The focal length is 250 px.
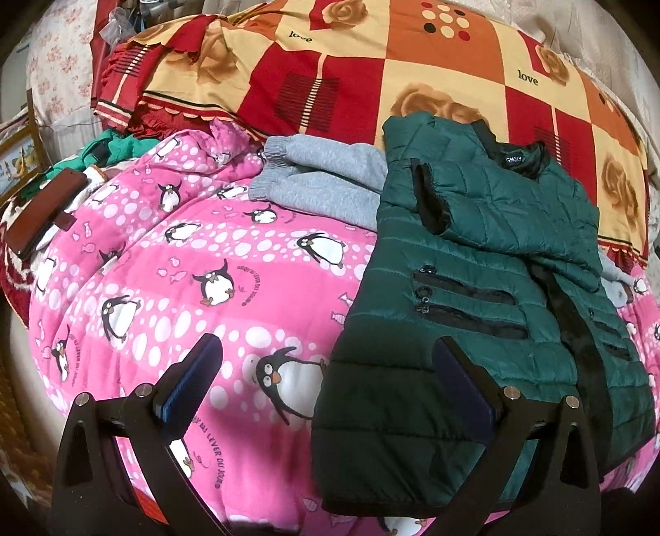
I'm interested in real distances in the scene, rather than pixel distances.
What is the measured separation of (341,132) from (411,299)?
0.366m

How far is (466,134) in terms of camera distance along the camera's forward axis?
0.349 metres

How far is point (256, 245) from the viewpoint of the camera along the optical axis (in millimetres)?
272

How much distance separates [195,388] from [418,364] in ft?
0.408

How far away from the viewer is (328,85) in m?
0.416

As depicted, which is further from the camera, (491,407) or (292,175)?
(292,175)

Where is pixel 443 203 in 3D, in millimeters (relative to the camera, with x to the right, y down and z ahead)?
(123, -71, 244)

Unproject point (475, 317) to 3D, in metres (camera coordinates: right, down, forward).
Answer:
(0.119, 0.038, 0.177)

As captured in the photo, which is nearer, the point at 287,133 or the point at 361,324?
the point at 361,324

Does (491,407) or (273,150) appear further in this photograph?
(273,150)

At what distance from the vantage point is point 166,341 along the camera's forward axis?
17.0cm

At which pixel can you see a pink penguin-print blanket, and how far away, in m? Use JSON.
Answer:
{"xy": [198, 288], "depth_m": 0.212}

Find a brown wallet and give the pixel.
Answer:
(39, 218)

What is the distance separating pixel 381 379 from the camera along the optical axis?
138 mm

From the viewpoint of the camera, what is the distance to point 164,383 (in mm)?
67

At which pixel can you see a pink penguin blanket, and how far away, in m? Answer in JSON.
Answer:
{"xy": [215, 256], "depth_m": 0.254}

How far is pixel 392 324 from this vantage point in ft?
0.554

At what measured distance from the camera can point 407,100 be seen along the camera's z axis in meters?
0.392

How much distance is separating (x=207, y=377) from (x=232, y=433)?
2.87 inches

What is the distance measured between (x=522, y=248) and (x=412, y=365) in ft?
0.710
